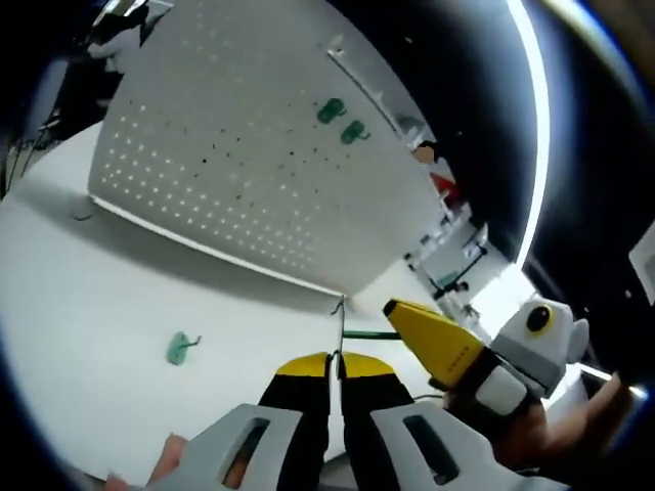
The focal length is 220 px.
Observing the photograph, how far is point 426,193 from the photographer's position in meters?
0.454

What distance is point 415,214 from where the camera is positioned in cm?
48.8

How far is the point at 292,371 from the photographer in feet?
0.273

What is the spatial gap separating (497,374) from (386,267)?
53.9 cm

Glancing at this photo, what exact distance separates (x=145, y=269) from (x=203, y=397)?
194 millimetres

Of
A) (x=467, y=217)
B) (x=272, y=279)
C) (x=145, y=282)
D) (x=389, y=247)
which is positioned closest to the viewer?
(x=145, y=282)

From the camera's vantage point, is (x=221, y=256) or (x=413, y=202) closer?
(x=221, y=256)

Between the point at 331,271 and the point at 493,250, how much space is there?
5.197 meters

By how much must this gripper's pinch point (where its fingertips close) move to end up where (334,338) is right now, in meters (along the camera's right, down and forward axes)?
(0.009, 0.144, 0.331)

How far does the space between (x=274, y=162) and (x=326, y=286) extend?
357 millimetres

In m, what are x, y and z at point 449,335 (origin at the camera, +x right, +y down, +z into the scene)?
(0.052, 0.037, 0.080)

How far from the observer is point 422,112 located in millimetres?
2682

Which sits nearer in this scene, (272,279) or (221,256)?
(221,256)

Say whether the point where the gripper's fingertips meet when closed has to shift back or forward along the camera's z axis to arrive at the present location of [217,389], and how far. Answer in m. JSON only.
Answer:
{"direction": "forward", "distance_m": 0.077}

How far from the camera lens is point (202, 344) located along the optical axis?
9.19 inches

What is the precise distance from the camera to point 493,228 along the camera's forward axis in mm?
3820

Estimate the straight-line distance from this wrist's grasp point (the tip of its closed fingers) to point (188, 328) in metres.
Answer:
0.224

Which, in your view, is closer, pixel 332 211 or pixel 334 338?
pixel 332 211

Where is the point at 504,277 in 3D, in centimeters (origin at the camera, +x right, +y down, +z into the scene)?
(385.8, 61.1, 369.8)

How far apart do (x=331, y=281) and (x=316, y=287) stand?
1.59 inches

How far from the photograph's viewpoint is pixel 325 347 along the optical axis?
414mm

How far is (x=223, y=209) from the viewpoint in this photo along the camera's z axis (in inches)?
12.39

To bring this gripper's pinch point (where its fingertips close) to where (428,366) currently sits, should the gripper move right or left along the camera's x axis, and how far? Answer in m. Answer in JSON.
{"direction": "right", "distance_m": 0.046}

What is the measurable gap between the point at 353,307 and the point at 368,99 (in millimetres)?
532

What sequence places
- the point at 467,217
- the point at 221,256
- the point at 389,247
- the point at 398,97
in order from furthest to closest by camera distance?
the point at 467,217 → the point at 398,97 → the point at 389,247 → the point at 221,256

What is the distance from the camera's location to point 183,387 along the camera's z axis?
170 millimetres

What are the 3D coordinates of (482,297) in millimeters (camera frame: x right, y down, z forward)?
(3323, 1028, 3858)
